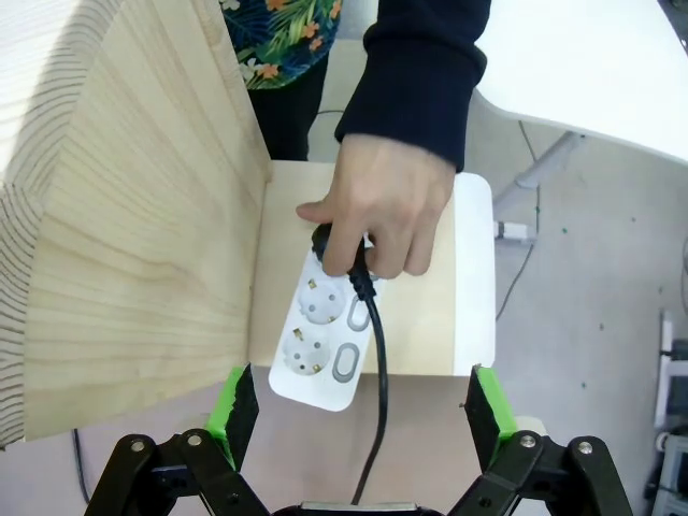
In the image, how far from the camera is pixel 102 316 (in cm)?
11.2

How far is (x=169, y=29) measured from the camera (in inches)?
4.96

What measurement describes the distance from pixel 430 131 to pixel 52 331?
0.742 feet

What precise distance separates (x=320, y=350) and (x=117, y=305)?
19.6cm

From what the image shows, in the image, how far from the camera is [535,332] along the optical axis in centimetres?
129.2

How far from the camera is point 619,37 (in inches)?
20.54

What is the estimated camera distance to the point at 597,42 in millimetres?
511

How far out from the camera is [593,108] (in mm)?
476

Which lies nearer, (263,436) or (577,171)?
(263,436)

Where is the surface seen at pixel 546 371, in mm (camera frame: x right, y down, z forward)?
(738, 382, 1264)

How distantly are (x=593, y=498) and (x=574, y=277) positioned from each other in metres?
1.522

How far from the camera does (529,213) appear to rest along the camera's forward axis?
4.528 feet

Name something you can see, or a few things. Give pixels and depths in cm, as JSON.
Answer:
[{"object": "black plug", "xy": [359, 277], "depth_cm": 28.2}]

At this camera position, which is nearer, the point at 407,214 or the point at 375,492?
the point at 407,214

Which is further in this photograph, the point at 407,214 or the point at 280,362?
the point at 280,362

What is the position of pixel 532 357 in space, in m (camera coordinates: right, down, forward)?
(0.678, 0.327, 1.274)

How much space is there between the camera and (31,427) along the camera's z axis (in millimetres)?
73

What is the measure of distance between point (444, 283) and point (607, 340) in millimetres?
1369
